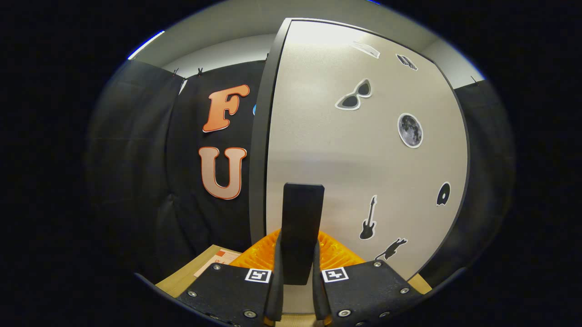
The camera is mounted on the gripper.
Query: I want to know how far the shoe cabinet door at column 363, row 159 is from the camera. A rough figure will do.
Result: The camera is 5 inches from the shoe cabinet door at column 363, row 159.
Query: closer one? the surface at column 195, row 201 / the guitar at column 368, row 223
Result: It looks like the guitar at column 368, row 223 is nearer.
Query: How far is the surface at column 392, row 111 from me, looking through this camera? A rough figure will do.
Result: Around 5 inches.
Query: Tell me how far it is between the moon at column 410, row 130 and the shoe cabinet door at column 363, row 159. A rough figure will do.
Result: roughly 3 inches
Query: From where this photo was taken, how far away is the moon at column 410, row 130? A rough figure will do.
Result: Depth: 5 inches.
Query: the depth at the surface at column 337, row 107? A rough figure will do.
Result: Around 5 inches.
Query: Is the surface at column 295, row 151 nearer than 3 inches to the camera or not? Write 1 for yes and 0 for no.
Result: 0
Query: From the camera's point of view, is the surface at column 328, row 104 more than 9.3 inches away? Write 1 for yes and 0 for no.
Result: 0
